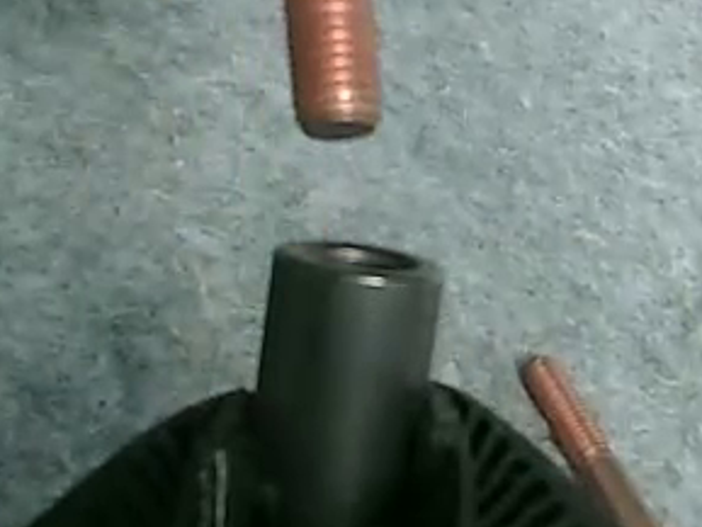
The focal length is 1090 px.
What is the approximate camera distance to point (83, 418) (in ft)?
0.704

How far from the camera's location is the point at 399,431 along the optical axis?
0.121m

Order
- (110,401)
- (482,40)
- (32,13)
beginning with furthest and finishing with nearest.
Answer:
(482,40) → (32,13) → (110,401)

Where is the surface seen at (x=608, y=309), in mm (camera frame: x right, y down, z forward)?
(68, 12, 286)

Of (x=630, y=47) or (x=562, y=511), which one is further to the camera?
(x=630, y=47)

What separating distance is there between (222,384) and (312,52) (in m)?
0.130

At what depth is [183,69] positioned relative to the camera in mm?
286

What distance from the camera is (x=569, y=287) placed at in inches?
11.29

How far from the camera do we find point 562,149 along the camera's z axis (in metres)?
0.323

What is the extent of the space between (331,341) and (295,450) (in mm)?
13

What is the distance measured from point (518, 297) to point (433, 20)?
0.109 meters

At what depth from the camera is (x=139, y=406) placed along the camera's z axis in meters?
0.220

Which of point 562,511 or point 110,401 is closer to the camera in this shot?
point 562,511

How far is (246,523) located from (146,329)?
0.117 metres

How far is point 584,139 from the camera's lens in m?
0.330

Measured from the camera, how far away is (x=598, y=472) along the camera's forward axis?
0.792 ft

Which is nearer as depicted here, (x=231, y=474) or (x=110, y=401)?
(x=231, y=474)

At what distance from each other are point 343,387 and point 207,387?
0.378 feet

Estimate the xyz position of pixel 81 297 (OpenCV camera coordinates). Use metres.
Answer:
(-0.056, 0.007, 0.231)

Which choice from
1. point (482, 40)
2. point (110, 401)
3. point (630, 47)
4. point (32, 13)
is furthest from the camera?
point (630, 47)

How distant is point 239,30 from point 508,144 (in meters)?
0.084

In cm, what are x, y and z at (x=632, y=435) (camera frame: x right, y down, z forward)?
(6.7, 4.1, 26.2)

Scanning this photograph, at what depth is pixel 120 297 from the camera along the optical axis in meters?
0.235
